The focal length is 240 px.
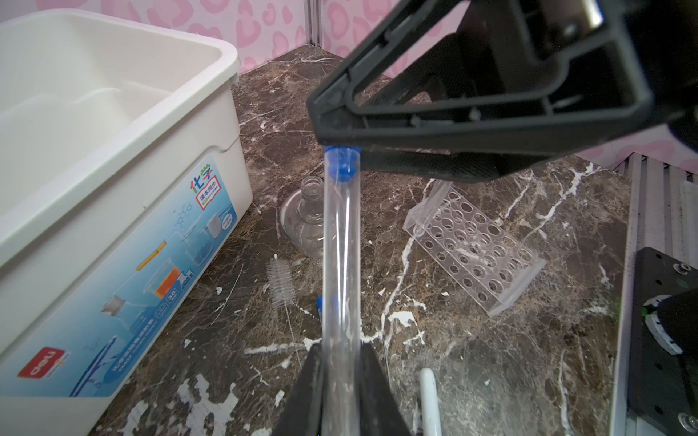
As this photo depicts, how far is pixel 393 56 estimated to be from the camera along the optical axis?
0.08m

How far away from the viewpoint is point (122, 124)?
31.6 cm

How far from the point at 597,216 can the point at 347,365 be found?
1.450ft

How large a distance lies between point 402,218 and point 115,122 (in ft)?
1.27

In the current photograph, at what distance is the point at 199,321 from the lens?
250mm

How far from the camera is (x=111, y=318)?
0.582ft

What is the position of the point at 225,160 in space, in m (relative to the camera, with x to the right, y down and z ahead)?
(-0.114, -0.053, 0.244)

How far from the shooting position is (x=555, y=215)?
34.0 centimetres

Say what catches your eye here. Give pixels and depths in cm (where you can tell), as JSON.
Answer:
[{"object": "red brand badge", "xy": [44, 364]}, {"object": "white bin", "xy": [211, 124], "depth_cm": 20.9}, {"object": "blue label", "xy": [151, 264], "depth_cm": 19.5}]

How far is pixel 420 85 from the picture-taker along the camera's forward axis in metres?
0.12

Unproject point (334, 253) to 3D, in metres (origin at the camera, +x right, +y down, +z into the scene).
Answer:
(-0.002, 0.013, 0.094)

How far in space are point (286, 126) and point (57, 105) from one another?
27.3 centimetres

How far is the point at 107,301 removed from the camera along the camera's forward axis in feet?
0.56

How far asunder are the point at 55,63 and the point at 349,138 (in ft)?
1.21

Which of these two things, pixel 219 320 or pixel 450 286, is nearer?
pixel 219 320

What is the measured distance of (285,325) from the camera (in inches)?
9.87

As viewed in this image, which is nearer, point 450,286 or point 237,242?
point 450,286

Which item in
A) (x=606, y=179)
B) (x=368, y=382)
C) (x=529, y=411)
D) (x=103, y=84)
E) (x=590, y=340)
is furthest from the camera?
(x=606, y=179)
